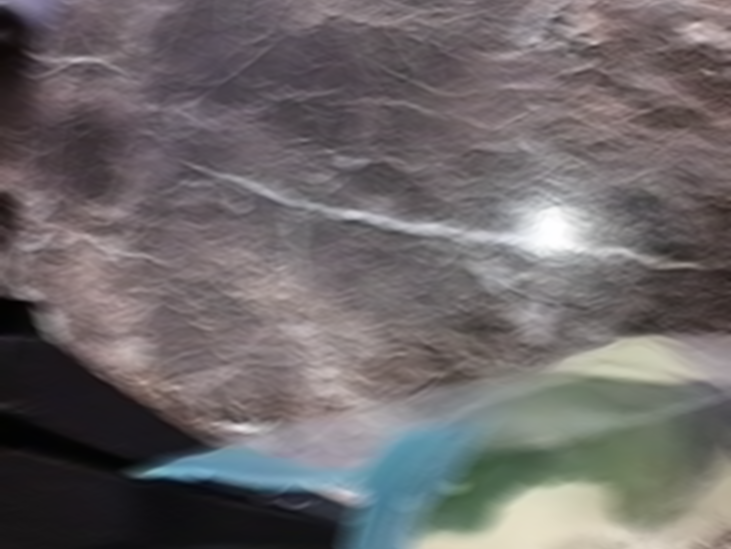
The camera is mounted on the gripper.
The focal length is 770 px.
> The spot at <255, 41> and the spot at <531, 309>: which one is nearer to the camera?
spot at <531, 309>
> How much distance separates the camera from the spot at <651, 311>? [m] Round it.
0.27
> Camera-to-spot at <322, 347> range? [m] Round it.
0.35
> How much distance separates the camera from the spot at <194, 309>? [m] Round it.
0.40
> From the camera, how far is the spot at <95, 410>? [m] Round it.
0.14
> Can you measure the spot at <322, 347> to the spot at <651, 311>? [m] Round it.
0.15
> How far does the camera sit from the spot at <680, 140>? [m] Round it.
0.28
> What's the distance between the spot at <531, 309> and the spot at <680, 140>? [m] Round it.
0.09
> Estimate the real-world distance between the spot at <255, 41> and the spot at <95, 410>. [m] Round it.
0.33
